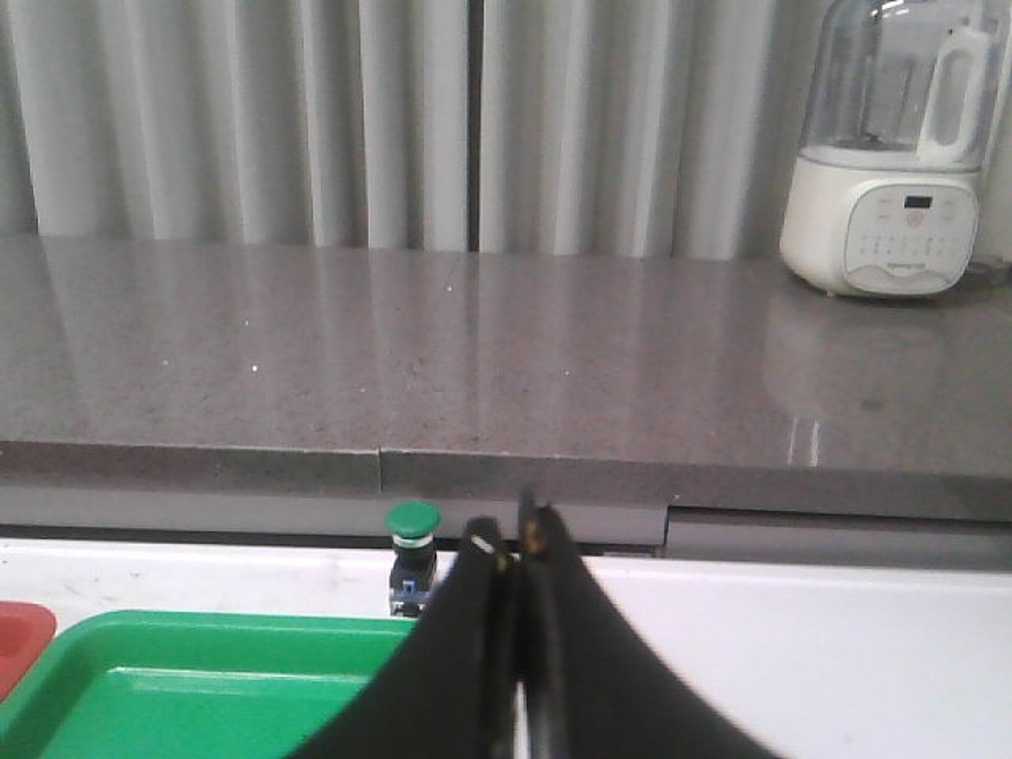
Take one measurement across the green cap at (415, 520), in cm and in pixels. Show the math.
Actual size: about 3.7 cm
Opposite edges: (386, 520), (440, 520)
Size in the image = 440 - 386 = 54 px
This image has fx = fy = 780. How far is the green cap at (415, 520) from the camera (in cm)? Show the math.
Distance from the camera = focal length * actual size / size in the image = 780 * 3.7 / 54 = 53.4 cm
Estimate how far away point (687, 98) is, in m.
1.112
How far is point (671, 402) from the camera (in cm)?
68.4
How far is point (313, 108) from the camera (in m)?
1.106
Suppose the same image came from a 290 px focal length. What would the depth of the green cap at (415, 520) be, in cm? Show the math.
Distance from the camera = focal length * actual size / size in the image = 290 * 3.7 / 54 = 19.9 cm
